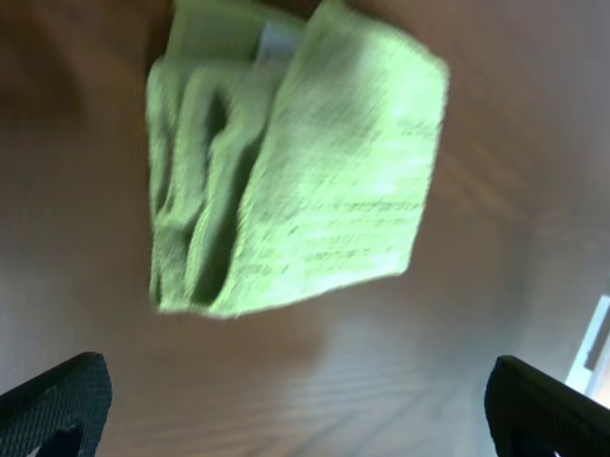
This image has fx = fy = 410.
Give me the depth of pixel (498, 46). 0.305 m.
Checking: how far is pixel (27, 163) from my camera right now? 0.133 m.
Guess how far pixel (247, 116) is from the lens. 0.135 m.
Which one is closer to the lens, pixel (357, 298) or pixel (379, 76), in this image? Pixel (379, 76).
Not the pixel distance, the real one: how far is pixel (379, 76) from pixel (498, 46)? 0.195 m.
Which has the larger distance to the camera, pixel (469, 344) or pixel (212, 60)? Pixel (469, 344).
